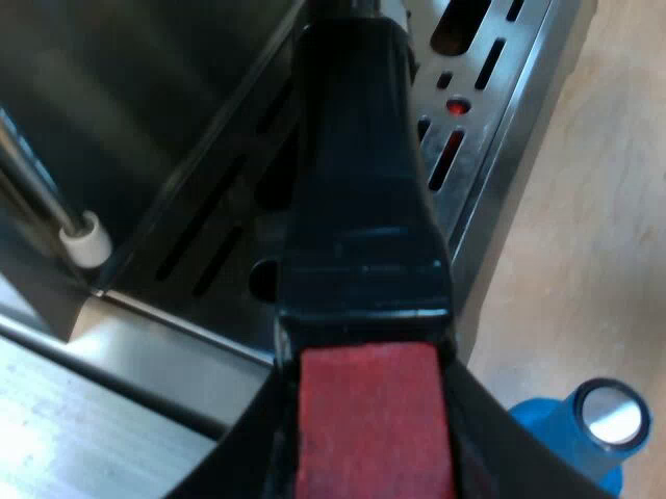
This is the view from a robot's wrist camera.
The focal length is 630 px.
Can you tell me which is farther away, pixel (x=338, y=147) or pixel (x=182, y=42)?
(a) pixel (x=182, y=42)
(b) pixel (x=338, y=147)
a
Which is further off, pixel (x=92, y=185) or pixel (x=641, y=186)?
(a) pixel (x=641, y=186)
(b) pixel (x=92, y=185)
a
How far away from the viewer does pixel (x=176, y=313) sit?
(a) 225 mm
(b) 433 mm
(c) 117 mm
a
